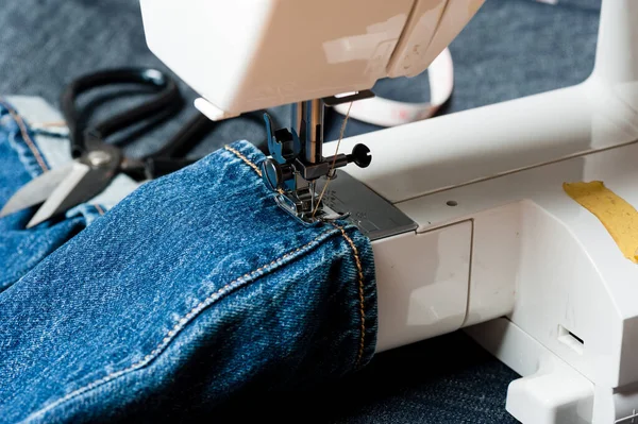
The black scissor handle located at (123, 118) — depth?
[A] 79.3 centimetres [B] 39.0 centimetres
[A]
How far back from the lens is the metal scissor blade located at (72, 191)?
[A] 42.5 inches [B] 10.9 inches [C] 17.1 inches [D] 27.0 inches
[D]
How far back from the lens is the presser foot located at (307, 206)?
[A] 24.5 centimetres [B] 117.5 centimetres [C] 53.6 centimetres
[C]
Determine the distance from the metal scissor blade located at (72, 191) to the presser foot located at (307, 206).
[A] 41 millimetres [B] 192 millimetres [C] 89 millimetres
[B]
